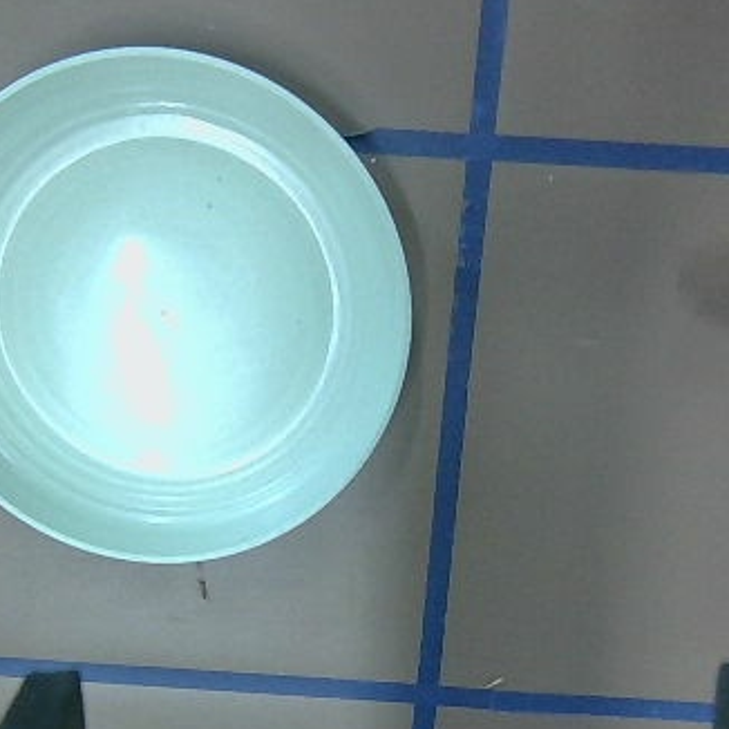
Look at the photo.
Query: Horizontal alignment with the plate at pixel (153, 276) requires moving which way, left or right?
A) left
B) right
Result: A)
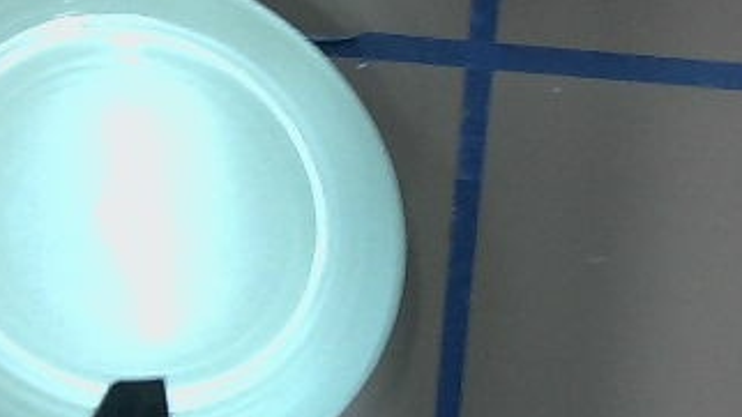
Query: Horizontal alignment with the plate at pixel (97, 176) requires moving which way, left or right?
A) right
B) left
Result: B)
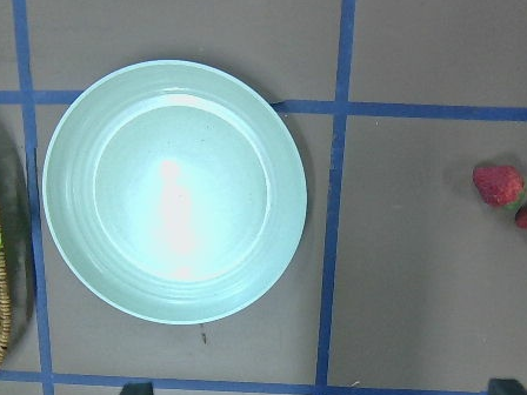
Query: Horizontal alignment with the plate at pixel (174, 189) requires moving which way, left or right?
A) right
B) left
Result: B)
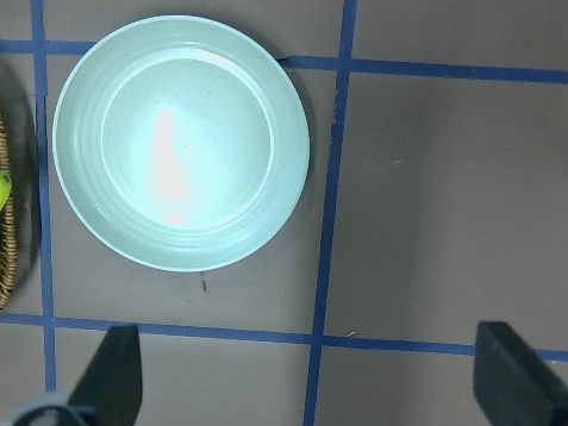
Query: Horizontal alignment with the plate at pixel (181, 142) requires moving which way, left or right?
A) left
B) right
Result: A)
